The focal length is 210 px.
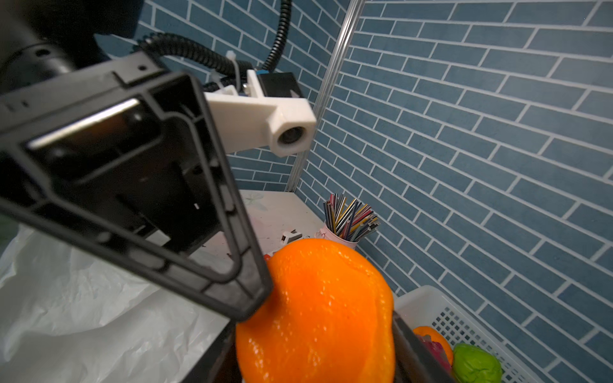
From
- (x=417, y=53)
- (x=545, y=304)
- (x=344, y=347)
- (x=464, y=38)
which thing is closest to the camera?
(x=344, y=347)

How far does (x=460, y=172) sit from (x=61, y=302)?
666 mm

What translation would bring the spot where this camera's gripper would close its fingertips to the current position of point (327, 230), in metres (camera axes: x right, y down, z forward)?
(0.037, 0.015, 0.398)

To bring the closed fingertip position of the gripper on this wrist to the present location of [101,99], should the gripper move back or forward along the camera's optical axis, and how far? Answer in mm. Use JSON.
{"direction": "back", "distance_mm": 33}

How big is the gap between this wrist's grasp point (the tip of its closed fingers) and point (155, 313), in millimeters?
191

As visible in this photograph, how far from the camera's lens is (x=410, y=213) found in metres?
0.60

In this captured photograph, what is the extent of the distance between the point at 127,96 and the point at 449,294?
0.66 m

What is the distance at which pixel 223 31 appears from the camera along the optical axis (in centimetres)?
54.7

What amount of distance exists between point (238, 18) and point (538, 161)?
743 mm

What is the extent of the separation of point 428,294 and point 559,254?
243 millimetres

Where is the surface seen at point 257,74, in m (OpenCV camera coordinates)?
(-0.033, -0.070, 0.129)

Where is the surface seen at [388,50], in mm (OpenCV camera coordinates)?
(229, -423, 648)

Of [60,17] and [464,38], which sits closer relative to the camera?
[60,17]

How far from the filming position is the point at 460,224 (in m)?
0.52

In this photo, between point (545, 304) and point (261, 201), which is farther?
point (261, 201)

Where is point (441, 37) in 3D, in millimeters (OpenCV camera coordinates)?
(328, -387, 547)

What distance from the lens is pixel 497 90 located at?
468mm

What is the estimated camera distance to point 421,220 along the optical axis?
1.891 feet

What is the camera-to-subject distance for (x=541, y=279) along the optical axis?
42.0 cm

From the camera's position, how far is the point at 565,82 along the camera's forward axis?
1.312 ft

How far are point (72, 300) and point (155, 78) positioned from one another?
20.9 cm

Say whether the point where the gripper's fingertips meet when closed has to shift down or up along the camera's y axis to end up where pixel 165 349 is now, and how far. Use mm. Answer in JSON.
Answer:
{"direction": "down", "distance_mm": 77}

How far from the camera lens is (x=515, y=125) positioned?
448mm

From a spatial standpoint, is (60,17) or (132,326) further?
(132,326)

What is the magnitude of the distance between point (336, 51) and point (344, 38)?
4.5 cm

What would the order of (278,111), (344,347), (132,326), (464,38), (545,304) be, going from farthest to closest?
(464,38)
(545,304)
(132,326)
(278,111)
(344,347)

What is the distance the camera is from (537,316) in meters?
0.42
